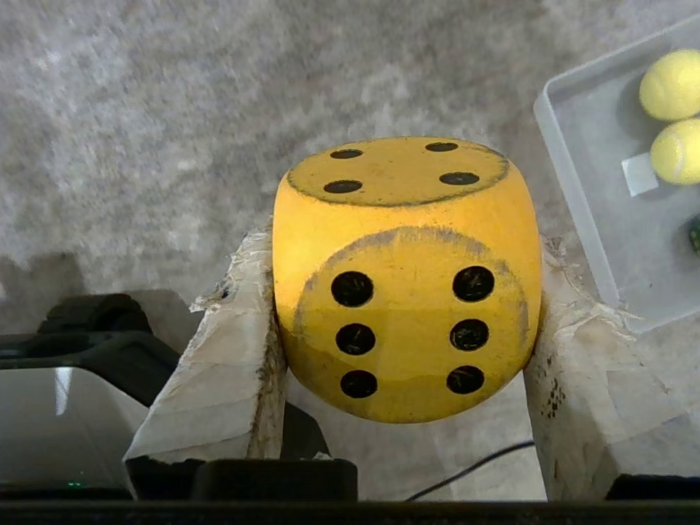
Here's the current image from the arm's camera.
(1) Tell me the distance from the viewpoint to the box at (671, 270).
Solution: 0.523 m
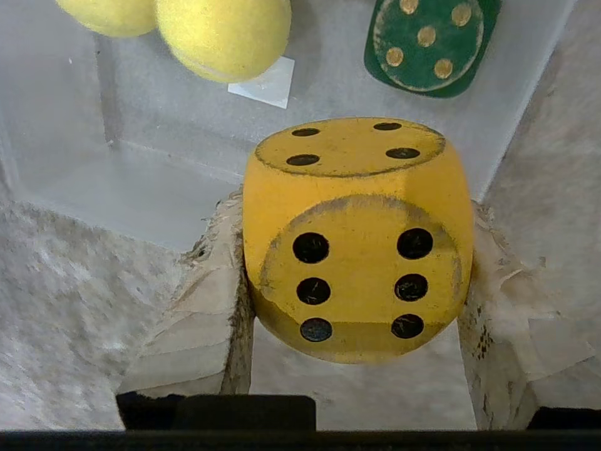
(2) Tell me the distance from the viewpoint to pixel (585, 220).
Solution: 0.241 m
